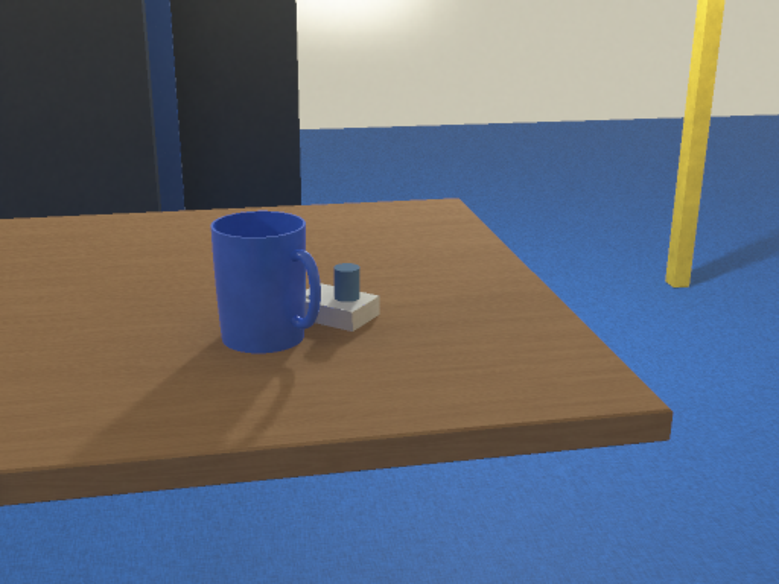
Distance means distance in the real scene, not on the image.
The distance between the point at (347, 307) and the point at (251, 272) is 4.7 in.
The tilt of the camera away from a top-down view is 69 deg.
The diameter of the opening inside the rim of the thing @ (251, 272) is 3.2 in.
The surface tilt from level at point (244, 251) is 89 deg.
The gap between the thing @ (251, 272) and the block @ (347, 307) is 0.5 in.
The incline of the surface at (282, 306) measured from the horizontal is 87 deg.
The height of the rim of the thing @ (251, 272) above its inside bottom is 4.3 in.
